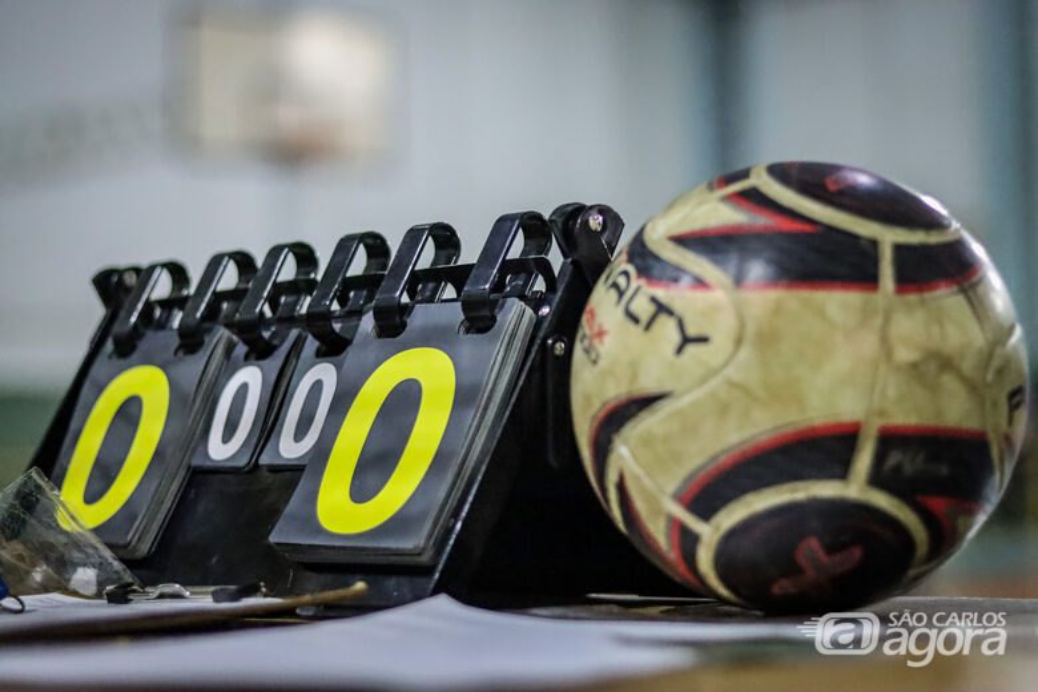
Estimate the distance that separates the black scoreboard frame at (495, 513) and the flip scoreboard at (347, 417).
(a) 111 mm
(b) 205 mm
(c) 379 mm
(a) 111 mm

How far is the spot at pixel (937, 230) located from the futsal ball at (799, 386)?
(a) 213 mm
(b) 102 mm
(b) 102 mm

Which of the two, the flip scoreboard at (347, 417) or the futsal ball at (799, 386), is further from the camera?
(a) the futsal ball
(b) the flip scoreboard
(b) the flip scoreboard

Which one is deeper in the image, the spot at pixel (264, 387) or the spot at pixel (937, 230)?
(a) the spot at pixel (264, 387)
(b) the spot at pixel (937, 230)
(a) the spot at pixel (264, 387)

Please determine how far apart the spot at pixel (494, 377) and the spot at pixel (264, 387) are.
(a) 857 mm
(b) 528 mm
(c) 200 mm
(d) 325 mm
(c) 200 mm

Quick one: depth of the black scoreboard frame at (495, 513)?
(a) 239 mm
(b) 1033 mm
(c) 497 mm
(b) 1033 mm

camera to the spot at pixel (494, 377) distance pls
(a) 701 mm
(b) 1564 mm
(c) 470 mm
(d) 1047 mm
(d) 1047 mm

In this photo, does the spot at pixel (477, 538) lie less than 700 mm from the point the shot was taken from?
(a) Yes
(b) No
(b) No

